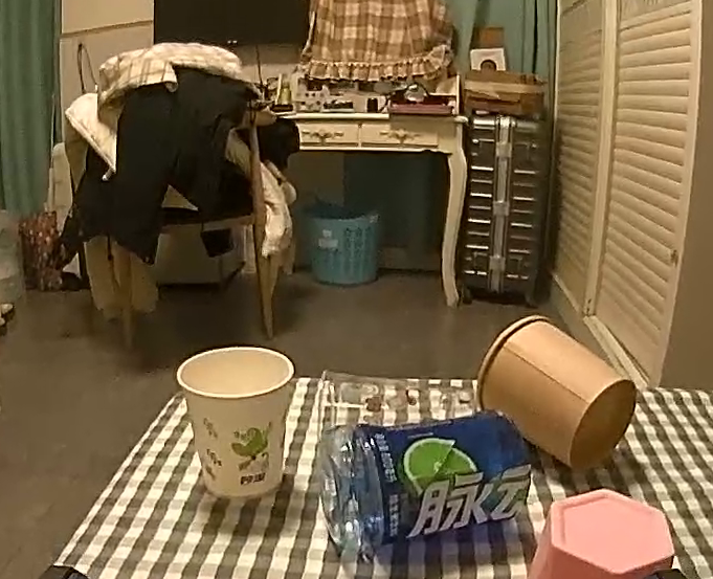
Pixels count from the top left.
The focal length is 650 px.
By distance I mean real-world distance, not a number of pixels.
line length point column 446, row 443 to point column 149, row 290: 1.8m
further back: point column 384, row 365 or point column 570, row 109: Point column 570, row 109
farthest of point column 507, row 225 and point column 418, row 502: Point column 507, row 225
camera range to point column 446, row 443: 0.3m
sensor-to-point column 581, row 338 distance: 2.0m
